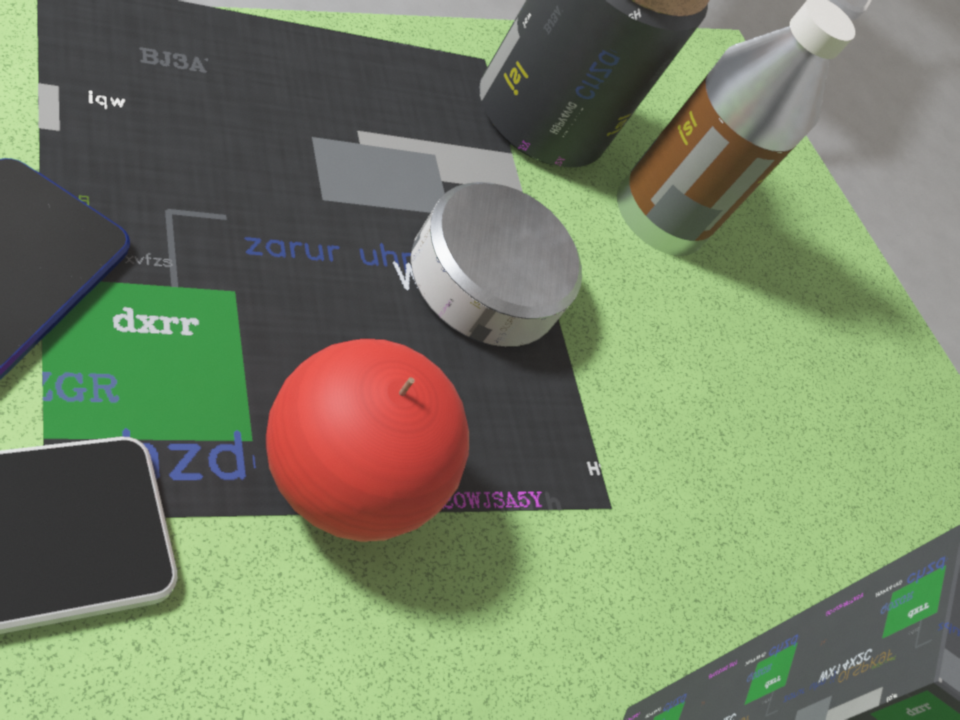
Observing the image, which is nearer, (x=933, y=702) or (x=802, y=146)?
(x=933, y=702)

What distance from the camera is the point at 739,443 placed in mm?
600

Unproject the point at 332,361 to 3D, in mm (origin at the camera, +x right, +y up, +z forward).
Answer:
(-58, -1, 433)

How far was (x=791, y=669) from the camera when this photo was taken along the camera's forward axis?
14.59 inches

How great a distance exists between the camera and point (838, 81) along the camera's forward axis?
2727 mm

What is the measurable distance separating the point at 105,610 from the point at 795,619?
0.251 m

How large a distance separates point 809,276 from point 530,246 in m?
0.236

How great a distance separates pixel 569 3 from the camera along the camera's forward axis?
574 mm

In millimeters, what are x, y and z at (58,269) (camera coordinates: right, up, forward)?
(-180, 39, 470)

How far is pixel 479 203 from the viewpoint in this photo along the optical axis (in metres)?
0.561

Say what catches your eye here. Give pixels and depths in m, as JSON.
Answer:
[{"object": "can", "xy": [496, 264], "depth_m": 0.543}]

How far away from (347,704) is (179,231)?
0.231 metres

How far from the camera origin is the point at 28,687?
1.272ft

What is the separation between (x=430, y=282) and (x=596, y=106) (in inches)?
5.92

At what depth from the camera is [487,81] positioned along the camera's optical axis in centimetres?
64.6

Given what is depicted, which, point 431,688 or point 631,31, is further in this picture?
point 631,31

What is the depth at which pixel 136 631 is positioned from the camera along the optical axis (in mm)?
413

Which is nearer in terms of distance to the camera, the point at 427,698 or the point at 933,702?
the point at 933,702
